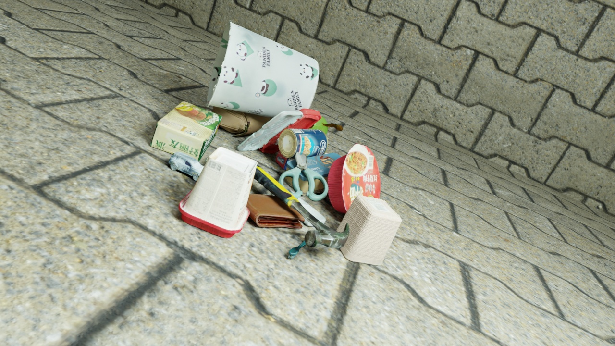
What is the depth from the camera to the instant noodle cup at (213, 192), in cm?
77.8
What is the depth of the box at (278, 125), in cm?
116.6
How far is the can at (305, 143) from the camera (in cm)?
114.2
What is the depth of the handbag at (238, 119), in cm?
131.4
